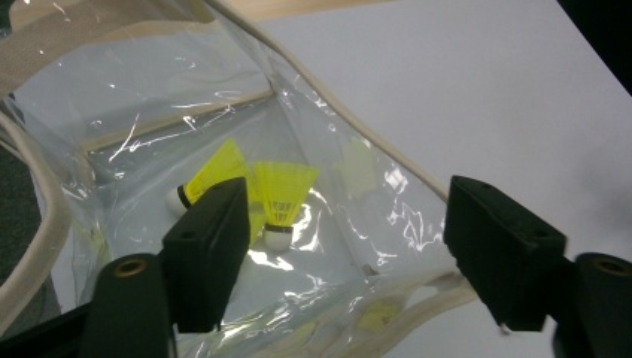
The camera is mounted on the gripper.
- distance the surface at (279,143) to the surface at (87,58): 22 centimetres
- the surface at (558,249)/the surface at (389,249) farther from lens: the surface at (389,249)
- the surface at (55,45) depth estimate: 23 centimetres
- sensor-to-surface at (279,143) distance: 35 centimetres
